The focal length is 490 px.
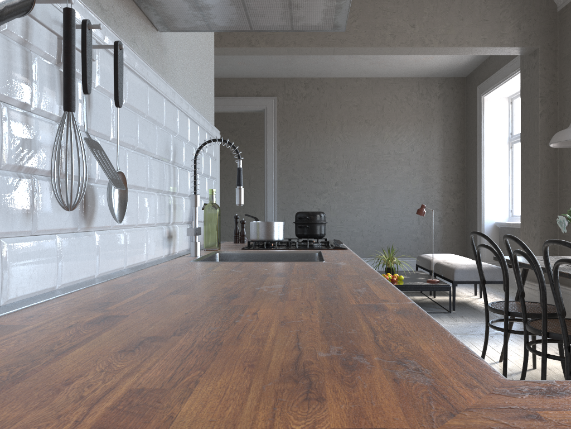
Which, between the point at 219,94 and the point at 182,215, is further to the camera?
the point at 219,94

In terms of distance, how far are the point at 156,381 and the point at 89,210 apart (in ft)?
2.71

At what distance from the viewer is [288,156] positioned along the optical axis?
324 inches

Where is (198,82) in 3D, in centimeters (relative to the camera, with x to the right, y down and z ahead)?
(-57, -69, 259)

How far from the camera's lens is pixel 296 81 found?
27.0 feet

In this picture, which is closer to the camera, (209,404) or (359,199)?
(209,404)

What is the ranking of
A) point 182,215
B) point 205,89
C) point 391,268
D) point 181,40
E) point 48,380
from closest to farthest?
point 48,380 → point 182,215 → point 181,40 → point 205,89 → point 391,268

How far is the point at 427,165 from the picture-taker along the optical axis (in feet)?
27.0

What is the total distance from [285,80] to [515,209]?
416cm

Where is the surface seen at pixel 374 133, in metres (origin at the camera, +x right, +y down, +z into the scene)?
(1.13, -1.35, 8.24)

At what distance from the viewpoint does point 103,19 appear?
1.39 meters

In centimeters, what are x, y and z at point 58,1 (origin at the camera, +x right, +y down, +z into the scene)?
(-47, -40, 93)

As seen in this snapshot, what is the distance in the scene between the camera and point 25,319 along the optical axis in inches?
30.1

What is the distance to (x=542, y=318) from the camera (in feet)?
7.81

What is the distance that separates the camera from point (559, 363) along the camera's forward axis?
11.1ft

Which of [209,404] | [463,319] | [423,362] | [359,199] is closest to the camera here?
[209,404]

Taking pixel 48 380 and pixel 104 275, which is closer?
pixel 48 380

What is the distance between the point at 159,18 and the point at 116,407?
1634 millimetres

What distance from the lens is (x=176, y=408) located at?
415 mm

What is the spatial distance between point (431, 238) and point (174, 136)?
6.83 metres

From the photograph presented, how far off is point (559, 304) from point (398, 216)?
609 centimetres

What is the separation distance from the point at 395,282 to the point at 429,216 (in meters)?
3.27

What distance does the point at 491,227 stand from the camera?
736 cm
